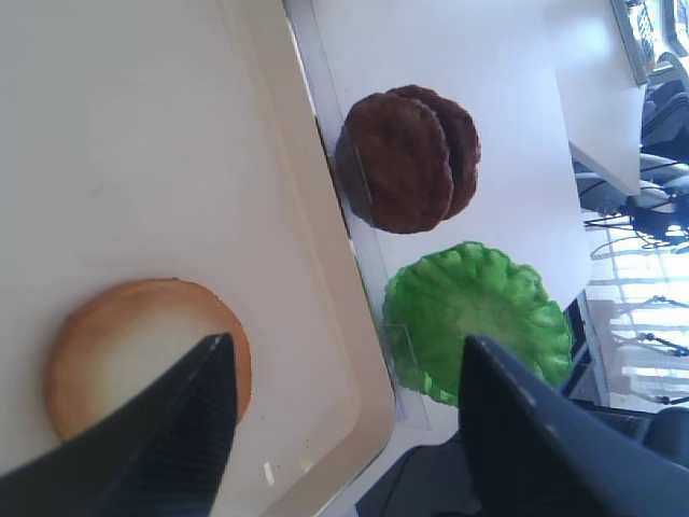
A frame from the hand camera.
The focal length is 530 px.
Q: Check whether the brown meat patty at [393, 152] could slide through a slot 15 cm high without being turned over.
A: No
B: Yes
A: B
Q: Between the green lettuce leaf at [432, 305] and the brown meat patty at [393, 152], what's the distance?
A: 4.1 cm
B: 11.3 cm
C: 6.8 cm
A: B
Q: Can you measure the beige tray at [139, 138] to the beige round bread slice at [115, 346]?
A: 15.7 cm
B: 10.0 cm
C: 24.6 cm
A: B
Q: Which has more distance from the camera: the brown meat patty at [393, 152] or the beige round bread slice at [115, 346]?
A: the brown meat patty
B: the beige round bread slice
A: A
